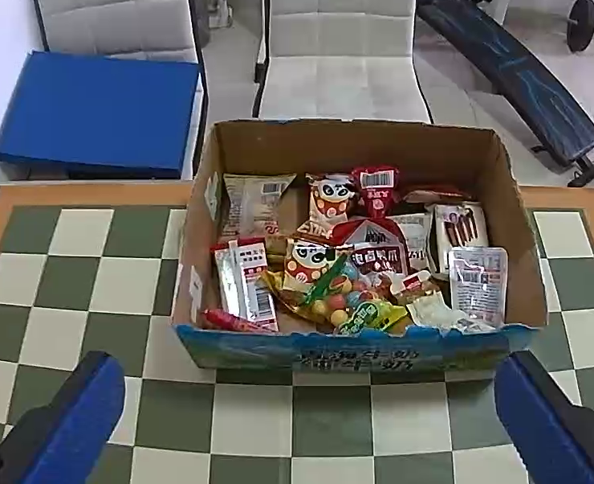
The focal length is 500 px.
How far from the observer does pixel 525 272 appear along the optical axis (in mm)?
463

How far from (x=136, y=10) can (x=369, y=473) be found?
1095mm

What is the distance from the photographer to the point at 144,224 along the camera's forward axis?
609mm

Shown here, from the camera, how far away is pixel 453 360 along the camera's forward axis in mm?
459

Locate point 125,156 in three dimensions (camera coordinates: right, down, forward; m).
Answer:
(-0.363, -0.177, 0.986)

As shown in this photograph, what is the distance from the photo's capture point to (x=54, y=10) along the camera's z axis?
102.9 centimetres

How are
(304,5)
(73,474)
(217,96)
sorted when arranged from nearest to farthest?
(73,474) → (304,5) → (217,96)

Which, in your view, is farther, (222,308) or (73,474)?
(222,308)

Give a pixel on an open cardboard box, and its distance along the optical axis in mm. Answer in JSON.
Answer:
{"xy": [525, 248], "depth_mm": 467}

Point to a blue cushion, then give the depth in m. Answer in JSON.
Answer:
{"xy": [99, 116], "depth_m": 1.006}

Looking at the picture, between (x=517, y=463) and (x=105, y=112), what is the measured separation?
1013 mm

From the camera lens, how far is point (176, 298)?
0.429m

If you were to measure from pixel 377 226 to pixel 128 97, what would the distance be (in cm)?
75.6

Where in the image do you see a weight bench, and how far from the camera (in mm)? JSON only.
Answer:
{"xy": [511, 70], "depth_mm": 1701}

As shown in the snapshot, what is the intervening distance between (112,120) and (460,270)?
0.820m

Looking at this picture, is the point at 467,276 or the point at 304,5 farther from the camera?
the point at 304,5

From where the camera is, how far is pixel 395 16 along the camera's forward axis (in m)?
1.213

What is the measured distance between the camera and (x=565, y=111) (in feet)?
5.426

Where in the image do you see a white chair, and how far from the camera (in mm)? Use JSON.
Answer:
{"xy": [344, 30], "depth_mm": 1255}

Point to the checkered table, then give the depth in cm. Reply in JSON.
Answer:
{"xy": [351, 481], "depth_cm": 43.7}

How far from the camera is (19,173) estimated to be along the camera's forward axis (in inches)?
40.76

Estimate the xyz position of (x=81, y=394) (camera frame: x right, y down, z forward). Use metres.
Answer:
(-0.046, 0.033, 0.094)
